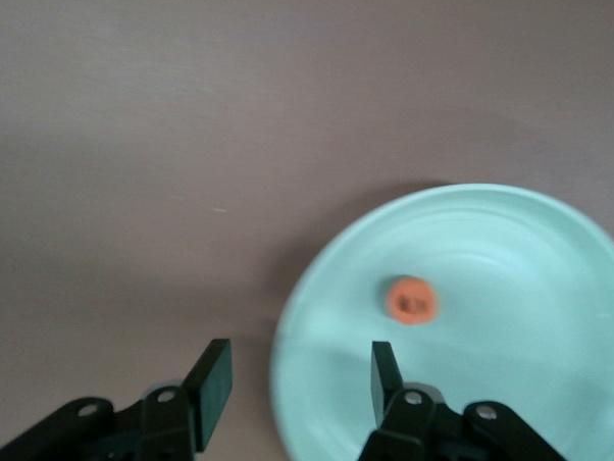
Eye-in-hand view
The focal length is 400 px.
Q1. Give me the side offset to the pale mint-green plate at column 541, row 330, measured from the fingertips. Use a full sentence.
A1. Measured left/right from the fingertips, the pale mint-green plate sits 13.2 centimeters to the right.

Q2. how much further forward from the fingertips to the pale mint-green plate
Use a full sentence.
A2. The along-axis distance from the fingertips to the pale mint-green plate works out to 5.7 centimeters.

